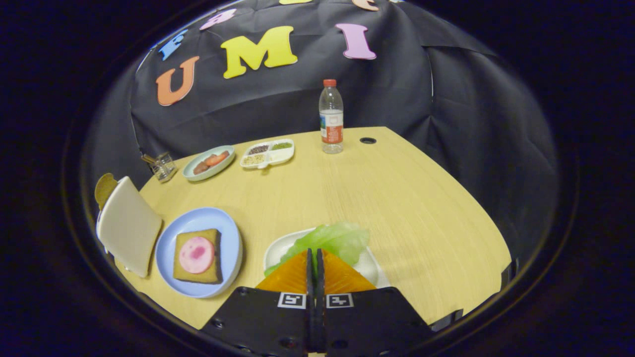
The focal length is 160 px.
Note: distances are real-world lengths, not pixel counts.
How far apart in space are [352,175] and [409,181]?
132 millimetres

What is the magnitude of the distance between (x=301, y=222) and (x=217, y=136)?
27.61 inches

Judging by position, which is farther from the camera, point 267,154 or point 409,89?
point 409,89

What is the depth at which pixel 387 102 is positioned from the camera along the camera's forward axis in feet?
2.18

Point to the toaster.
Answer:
(128,225)

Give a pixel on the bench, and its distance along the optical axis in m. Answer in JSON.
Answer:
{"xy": [397, 208], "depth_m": 0.257}

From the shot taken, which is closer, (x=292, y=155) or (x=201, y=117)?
(x=292, y=155)

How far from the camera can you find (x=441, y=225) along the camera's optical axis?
8.09 inches

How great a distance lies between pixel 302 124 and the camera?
0.71 meters

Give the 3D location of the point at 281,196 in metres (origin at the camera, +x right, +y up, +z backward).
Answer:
(-0.081, -0.033, -0.314)

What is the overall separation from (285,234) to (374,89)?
78.9 cm

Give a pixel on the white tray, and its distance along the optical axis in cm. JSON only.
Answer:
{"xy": [275, 249], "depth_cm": 20.7}

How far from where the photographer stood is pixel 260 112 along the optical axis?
2.050ft

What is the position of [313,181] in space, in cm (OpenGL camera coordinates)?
(-1.9, 0.1, -34.8)

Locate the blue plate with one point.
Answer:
(168, 252)

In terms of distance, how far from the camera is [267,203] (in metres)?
0.30

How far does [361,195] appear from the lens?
11.77 inches

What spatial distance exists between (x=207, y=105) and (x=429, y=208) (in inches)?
36.54

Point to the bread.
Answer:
(197, 255)

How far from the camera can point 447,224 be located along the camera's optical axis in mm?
203

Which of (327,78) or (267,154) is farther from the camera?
(327,78)

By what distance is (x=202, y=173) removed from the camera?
363mm
